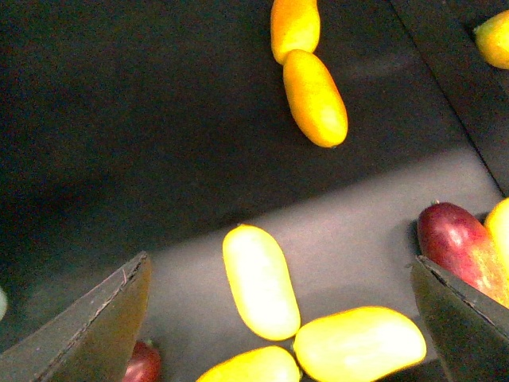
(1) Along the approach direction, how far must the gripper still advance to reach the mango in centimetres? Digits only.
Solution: 13.9
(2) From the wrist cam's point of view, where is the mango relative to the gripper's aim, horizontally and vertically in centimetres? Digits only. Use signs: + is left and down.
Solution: (0.3, 14.7)
